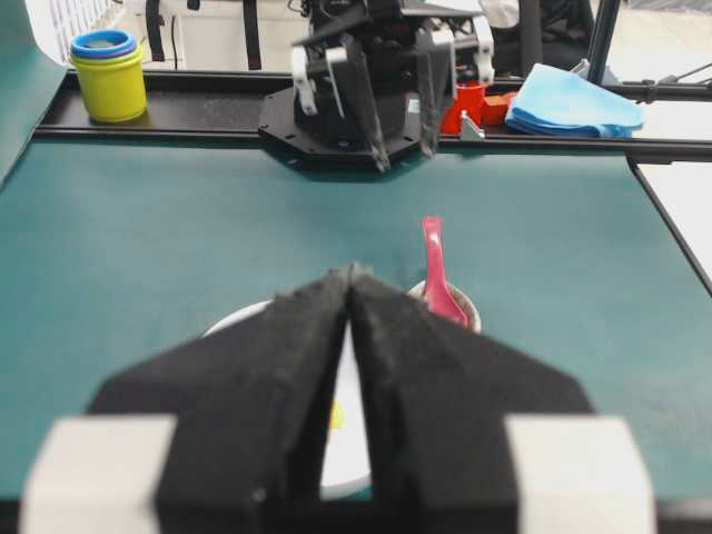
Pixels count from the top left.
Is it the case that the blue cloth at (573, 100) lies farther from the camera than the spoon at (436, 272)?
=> yes
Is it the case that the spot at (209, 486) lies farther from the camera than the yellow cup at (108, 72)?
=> no
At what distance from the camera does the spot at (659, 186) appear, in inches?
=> 28.3 inches
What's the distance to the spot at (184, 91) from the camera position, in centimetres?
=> 87.8 centimetres
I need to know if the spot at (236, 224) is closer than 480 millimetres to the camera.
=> no
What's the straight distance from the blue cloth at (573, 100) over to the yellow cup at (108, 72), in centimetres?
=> 52.5 centimetres
